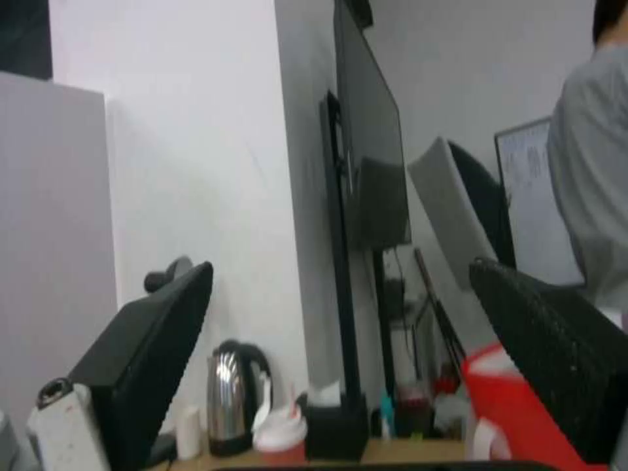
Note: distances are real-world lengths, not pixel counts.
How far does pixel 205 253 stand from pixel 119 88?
0.700 metres

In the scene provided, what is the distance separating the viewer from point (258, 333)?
40.99 inches

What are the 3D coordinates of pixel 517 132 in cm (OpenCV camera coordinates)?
(147.0, -57.4, 229.2)

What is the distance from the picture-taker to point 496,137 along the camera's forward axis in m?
2.363

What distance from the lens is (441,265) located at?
2.826 metres

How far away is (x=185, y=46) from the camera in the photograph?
1.170m

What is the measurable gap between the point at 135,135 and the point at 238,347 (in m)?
0.816

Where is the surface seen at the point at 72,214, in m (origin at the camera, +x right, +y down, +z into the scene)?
(-0.958, -0.068, 1.231)

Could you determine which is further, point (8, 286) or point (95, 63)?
point (95, 63)

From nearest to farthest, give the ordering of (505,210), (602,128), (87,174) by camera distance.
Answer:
1. (602,128)
2. (87,174)
3. (505,210)

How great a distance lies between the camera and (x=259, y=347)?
1037 mm

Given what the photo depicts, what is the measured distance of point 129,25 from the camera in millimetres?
1299

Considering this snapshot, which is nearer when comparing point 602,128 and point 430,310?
point 602,128

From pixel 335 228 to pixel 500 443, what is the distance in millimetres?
777

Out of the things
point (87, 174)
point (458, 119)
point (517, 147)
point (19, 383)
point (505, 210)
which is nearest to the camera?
point (19, 383)

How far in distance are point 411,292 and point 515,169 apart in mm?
1095

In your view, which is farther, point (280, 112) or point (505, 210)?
point (505, 210)

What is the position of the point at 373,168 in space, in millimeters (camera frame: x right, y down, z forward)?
(192, -172, 1058)

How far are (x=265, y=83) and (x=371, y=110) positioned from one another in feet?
1.234

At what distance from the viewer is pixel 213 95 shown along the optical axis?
111.5 centimetres

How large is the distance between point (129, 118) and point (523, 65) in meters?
2.784

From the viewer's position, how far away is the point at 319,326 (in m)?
1.049

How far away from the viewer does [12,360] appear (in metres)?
1.064
